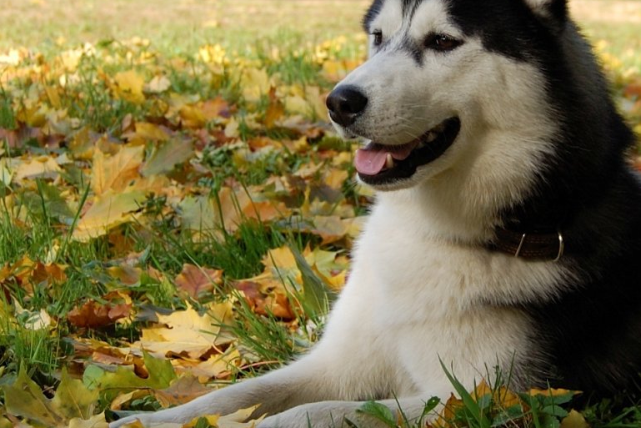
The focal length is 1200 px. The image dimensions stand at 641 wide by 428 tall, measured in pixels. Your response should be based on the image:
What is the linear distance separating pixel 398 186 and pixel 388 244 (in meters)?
0.17

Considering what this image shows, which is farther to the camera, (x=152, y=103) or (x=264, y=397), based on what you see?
(x=152, y=103)

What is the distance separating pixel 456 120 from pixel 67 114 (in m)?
2.73

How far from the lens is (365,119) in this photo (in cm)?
276

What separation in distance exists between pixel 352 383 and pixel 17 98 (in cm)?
303

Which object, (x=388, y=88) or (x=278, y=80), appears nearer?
(x=388, y=88)

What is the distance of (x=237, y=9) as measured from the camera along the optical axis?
15464 mm

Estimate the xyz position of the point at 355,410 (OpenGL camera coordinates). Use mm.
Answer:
(69, -408, -2598)

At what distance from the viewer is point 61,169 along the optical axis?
4260mm

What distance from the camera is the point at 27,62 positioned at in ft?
22.3

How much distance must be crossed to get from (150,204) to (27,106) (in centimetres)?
145

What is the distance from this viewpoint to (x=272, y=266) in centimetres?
355

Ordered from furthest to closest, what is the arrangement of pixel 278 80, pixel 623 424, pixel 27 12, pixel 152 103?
1. pixel 27 12
2. pixel 278 80
3. pixel 152 103
4. pixel 623 424

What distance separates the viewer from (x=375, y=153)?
282 cm

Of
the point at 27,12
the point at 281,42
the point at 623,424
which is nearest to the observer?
the point at 623,424

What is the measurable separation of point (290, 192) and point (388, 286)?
157cm

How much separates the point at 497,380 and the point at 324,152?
255 cm

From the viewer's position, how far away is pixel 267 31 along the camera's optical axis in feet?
38.0

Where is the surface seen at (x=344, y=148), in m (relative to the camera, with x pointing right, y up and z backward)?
(0.10, 0.27, -5.09)

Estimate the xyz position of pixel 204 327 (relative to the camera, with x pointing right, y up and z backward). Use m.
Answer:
(-0.30, -0.29, -3.14)

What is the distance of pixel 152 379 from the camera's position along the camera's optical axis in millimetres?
2753

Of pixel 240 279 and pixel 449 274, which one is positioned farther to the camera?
pixel 240 279

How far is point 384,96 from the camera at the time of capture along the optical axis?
276 cm
